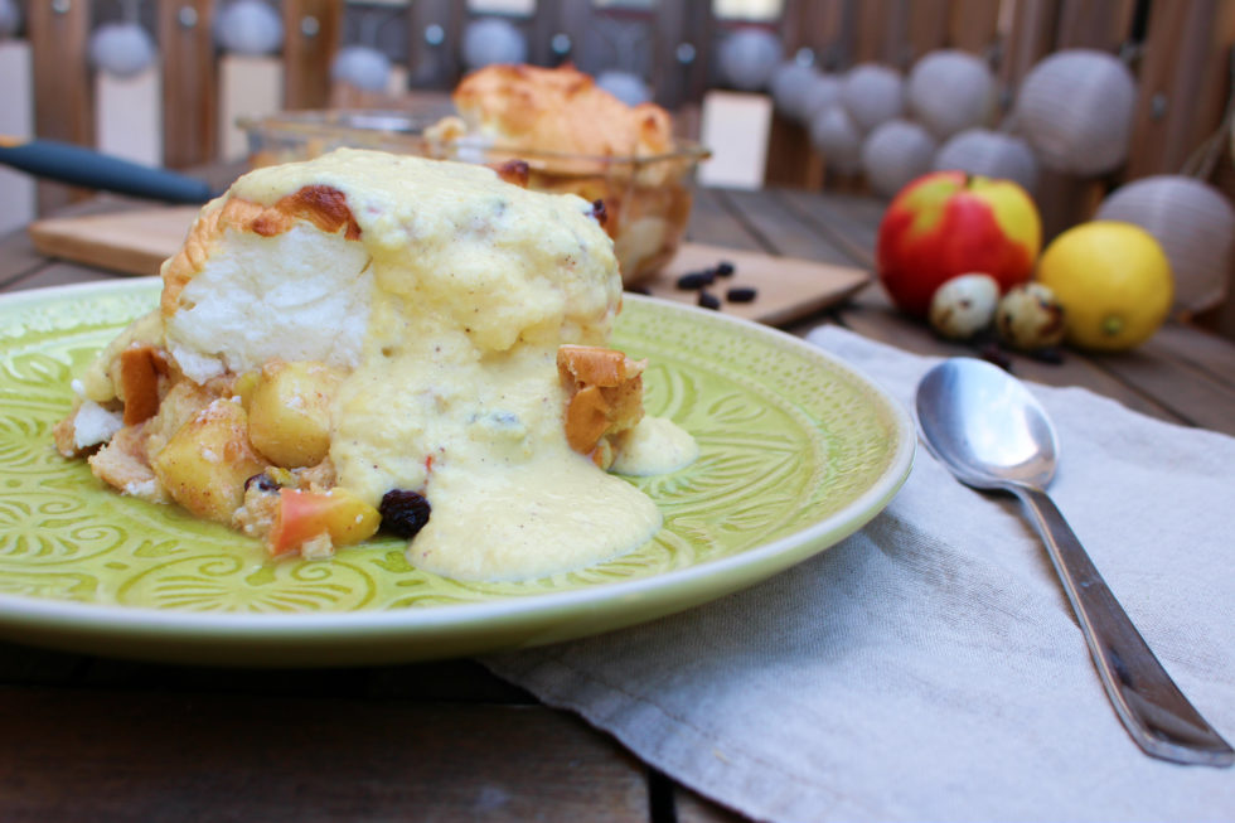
For the red and yellow apple at pixel (955, 236), the width is 0.070 m.
Edge to edge, the lemon at pixel (1108, 284) spans 0.053 m.
The spoon bowl at pixel (986, 425) measures 0.034 m across.
Measured from the camera, the spoon bowl at pixel (986, 425) is 0.470 m away.
Measured point to point, the lemon at pixel (1108, 284) and the red and yellow apple at pixel (955, 236) are 0.065 m apart.
